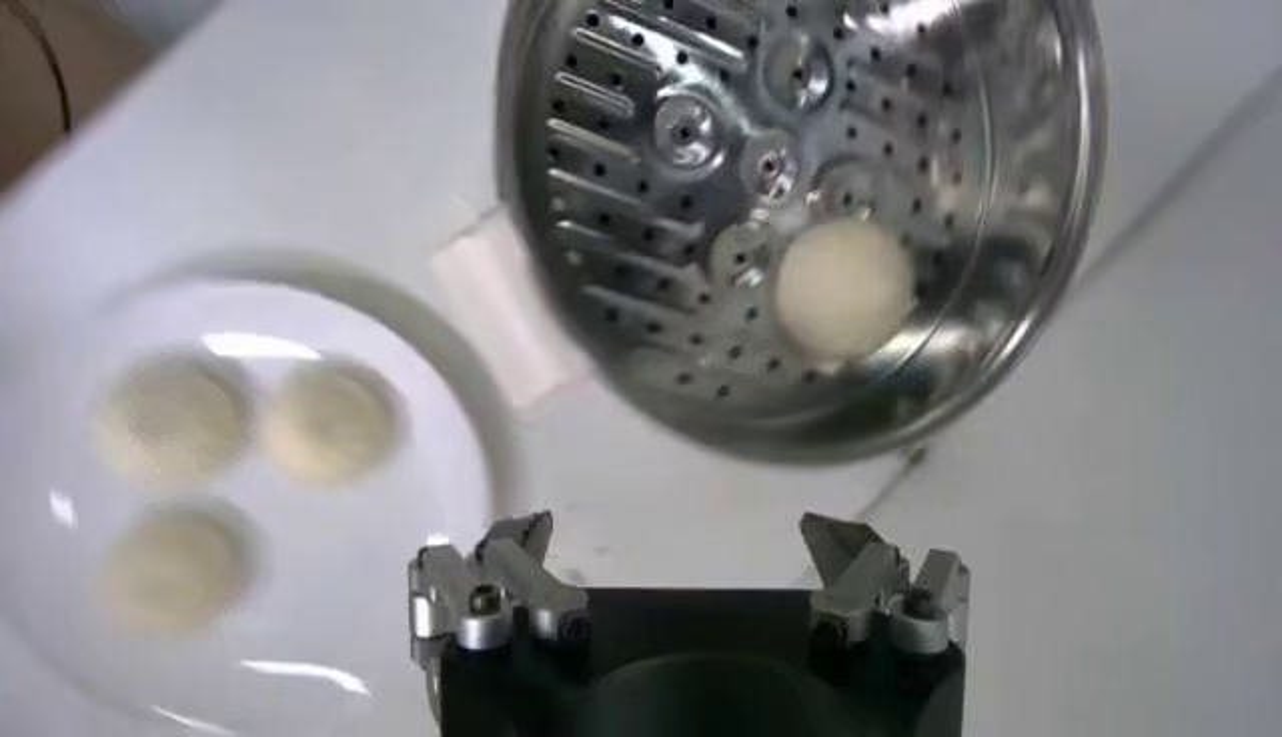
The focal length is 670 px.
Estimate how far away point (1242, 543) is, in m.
0.67
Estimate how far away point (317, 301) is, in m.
0.44
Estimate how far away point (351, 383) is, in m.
0.46
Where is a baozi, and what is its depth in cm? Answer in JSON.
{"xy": [842, 285], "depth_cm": 34.6}
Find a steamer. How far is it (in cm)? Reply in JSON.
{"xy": [662, 221], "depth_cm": 35.3}
